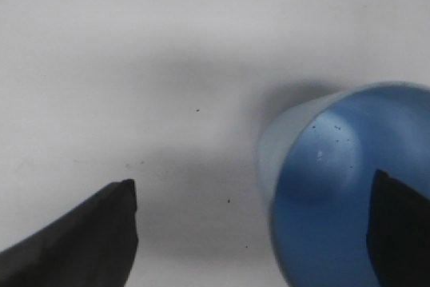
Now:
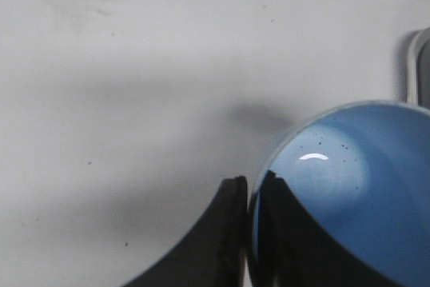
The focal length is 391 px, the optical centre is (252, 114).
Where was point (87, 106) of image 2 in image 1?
[202, 48]
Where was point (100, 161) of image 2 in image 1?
[210, 109]
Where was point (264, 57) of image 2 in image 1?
[396, 10]
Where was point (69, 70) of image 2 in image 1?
[187, 7]
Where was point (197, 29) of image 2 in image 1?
out of view
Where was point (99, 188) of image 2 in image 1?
[207, 137]
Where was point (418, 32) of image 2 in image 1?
out of view
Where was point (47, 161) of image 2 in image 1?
[158, 103]
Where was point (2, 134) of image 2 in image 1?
[117, 69]
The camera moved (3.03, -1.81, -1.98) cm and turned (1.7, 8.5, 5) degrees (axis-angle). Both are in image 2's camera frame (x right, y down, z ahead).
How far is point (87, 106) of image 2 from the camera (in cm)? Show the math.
Same point in image 1: (202, 48)
Lens distortion: small
Without the rotation = (202, 48) rotated by (-1.7, -8.5, -5) degrees = (137, 65)
Shift in x = 137 - 87 = 50 px
Pixels from centre = 137 - 252 = -115 px
Depth = (focal length * move right - pixels from centre * move ahead) / shift = (391 * 3.03 - (-115) * (-1.98)) / 50 = (1184.73 - 227.7) / 50 = 957.03 / 50 = 19.1 cm
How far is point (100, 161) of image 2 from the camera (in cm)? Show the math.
Same point in image 1: (210, 109)
Lens distortion: small
Without the rotation = (210, 109) rotated by (-1.7, -8.5, -5) degrees = (150, 127)
Shift in x = 150 - 100 = 50 px
Pixels from centre = 150 - 252 = -102 px
Depth = (focal length * move right - pixels from centre * move ahead) / shift = (391 * 3.03 - (-102) * (-1.98)) / 50 = (1184.73 - 201.96) / 50 = 982.77 / 50 = 19.7 cm
